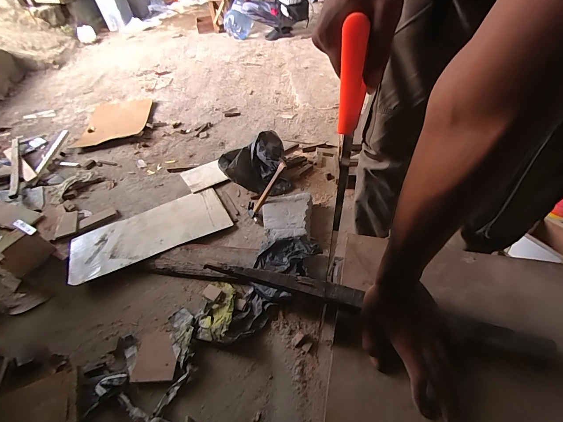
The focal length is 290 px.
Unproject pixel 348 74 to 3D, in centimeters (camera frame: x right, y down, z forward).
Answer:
(6.1, -12.5, 26.3)

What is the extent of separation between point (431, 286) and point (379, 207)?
0.310 metres

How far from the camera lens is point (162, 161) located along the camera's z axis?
1521 millimetres

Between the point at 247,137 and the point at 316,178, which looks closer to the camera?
the point at 316,178

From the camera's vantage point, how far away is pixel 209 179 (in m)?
1.335

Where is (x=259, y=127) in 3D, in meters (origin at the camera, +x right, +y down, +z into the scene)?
(-0.124, -0.477, 1.669)

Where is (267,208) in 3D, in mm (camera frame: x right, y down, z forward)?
(-50, -11, 1079)

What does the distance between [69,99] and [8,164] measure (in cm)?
83.1

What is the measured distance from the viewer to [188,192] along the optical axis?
4.134 ft

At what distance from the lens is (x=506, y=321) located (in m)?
0.383

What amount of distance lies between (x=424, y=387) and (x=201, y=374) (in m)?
0.620

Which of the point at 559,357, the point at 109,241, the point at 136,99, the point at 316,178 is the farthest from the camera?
the point at 136,99

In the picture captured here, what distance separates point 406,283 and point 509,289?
0.601 ft

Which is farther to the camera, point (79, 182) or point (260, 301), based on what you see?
point (79, 182)

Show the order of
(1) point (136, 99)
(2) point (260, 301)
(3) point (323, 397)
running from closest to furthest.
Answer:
(3) point (323, 397)
(2) point (260, 301)
(1) point (136, 99)

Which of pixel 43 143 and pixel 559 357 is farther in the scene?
pixel 43 143

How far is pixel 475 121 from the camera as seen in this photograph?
0.591 ft

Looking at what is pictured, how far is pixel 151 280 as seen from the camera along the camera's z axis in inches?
39.07

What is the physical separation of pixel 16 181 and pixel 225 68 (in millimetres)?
1588

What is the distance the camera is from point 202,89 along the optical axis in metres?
2.131

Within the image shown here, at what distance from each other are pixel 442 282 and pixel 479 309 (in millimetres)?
56

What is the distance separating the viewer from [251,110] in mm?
1817

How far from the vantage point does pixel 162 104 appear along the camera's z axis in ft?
6.509
